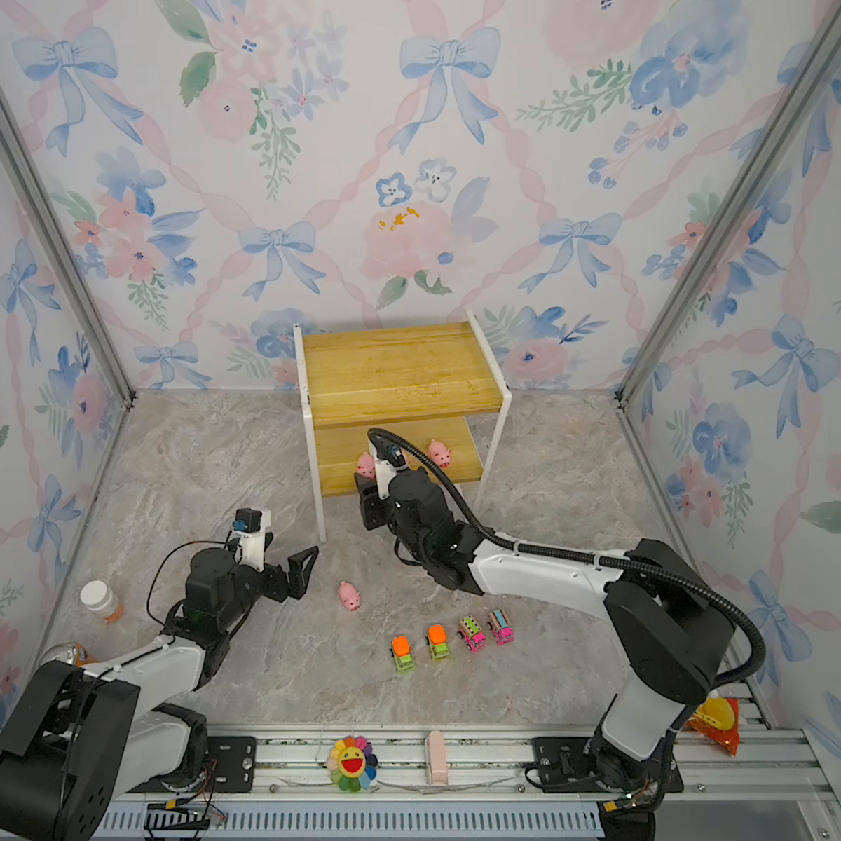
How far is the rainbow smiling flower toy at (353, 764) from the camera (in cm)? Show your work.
Actual size ≈ 6.9 cm
Edge pixels: (335, 782), (371, 746)
Size in pixels = √((371 - 335)² + (782 - 746)²) = 51 px
Focal length ≈ 520 px
Distance = focal length · actual size / size in pixels = 520 · 6.9 / 51 = 70.4 cm
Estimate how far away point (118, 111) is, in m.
0.806
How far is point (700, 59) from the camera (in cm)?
75.6
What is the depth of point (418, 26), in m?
0.735
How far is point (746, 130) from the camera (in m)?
0.823
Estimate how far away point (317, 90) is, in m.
0.793
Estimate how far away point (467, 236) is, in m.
0.966
